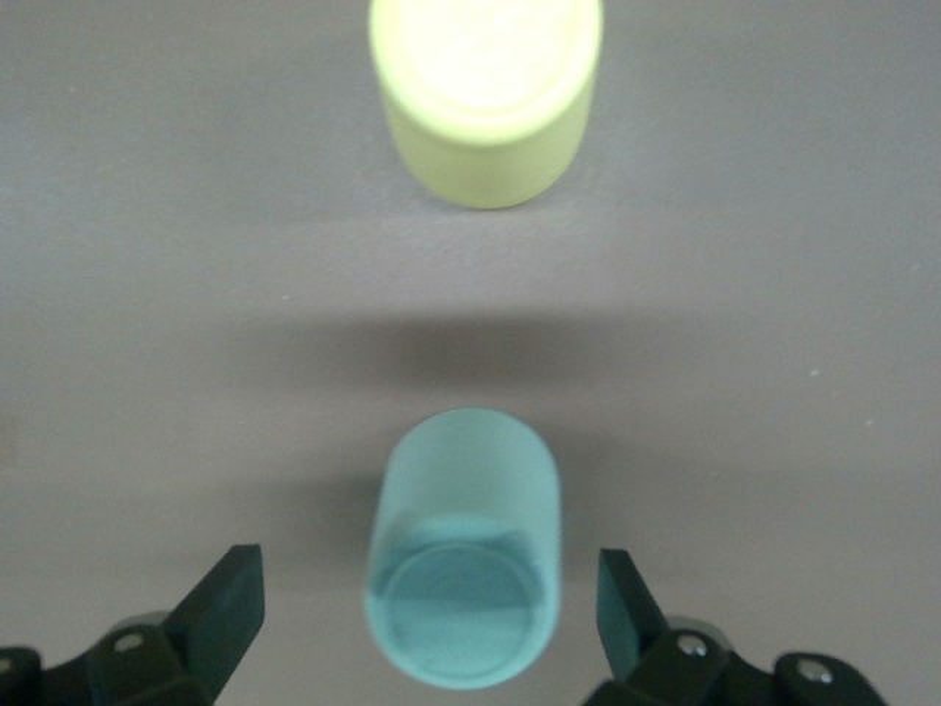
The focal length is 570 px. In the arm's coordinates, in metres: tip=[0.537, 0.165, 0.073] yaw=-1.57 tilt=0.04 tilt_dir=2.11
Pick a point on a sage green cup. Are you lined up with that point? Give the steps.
Sage green cup: pixel (468, 567)
Spot straight below the gripper: (436, 562)
Offset right in the picture ≈ 0.009 m
Offset up in the picture ≈ 0.001 m
Picture right, in the arm's axes = (cos(yaw), sin(yaw)) = (cos(-1.57), sin(-1.57)) = (0.001, -1.000)
Picture up, in the arm's axes = (-sin(yaw), cos(yaw)) = (1.000, 0.001)
Move = offset right · picture right + offset up · picture up = 0.009 · (0.001, -1.000) + 0.001 · (1.000, 0.001) = (0.001, -0.009) m
Target = tip + move = (0.537, 0.165) + (0.001, -0.009) = (0.538, 0.156) m
Distance to move = √(0.001² + (-0.009)²) = 0.009 m
Lined up (within 0.02 m)? 0.009 < 0.02, so yes
